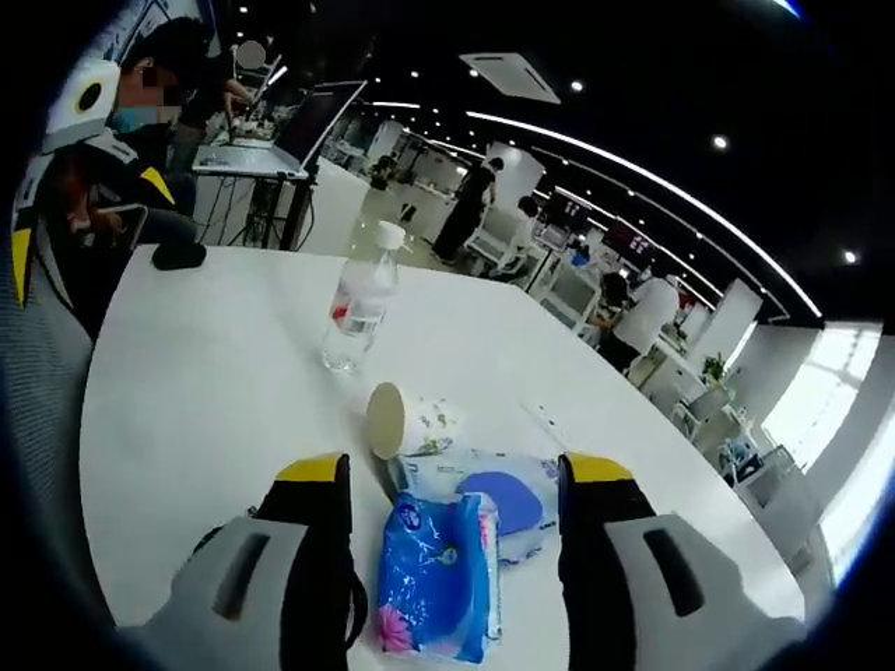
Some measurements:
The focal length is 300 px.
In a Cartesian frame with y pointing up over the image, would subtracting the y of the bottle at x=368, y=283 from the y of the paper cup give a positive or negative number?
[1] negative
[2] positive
[1]
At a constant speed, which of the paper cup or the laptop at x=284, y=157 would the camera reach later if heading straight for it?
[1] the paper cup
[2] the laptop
[2]
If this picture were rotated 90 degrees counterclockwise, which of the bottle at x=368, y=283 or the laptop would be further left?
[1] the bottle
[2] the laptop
[2]
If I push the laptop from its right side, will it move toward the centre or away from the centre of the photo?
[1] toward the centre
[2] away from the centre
[2]
